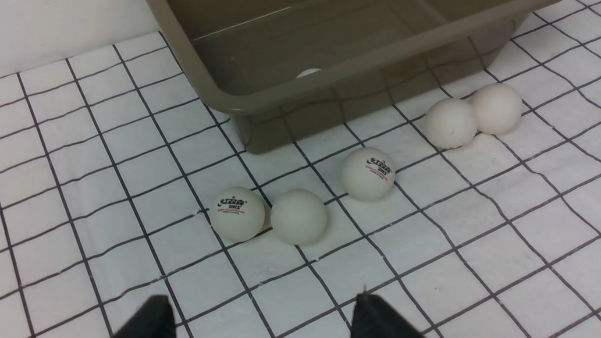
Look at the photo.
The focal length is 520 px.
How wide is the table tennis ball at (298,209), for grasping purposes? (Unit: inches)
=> 1.6 in.
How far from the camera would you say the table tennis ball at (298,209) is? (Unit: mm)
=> 357 mm.
